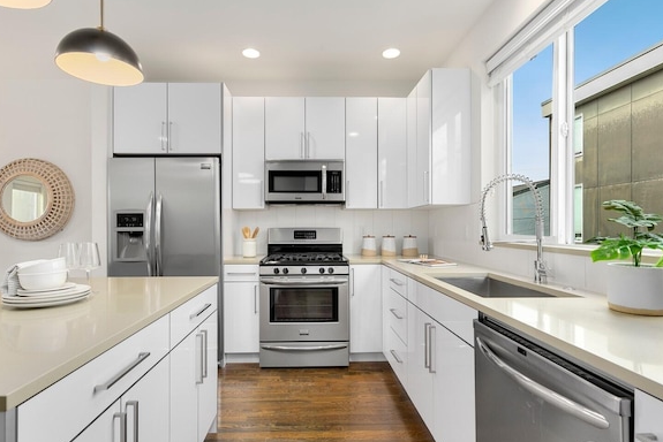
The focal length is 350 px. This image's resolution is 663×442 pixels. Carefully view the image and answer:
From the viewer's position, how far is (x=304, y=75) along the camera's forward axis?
360 centimetres

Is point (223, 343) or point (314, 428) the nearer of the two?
point (314, 428)

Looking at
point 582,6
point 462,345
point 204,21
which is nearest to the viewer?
point 462,345

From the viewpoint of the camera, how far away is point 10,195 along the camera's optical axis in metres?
3.57

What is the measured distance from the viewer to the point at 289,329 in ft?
9.83

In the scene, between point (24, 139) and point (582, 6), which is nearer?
point (582, 6)

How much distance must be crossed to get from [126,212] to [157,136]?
2.34ft

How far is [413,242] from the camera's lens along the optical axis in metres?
3.57

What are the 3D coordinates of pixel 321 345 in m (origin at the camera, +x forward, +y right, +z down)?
(3.01, -0.09, 1.07)

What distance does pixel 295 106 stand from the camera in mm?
3324

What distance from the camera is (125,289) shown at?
1549 millimetres

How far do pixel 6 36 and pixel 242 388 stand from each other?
11.2ft

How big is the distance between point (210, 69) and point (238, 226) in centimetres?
157

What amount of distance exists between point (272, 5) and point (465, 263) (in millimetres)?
2379

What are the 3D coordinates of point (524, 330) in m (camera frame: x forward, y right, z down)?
(1.04, 0.55, 0.32)

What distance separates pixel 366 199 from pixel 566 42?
6.16 ft

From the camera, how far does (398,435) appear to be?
6.66 feet

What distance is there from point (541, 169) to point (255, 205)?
2.28 meters

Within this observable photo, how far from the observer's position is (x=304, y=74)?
3.57 metres

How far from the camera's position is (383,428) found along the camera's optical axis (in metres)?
2.09

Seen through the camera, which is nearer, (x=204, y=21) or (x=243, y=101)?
(x=204, y=21)

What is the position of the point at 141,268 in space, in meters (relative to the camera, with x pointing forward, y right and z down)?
(2.93, -1.62, 0.41)

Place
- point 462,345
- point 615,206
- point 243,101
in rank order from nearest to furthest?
point 615,206 → point 462,345 → point 243,101
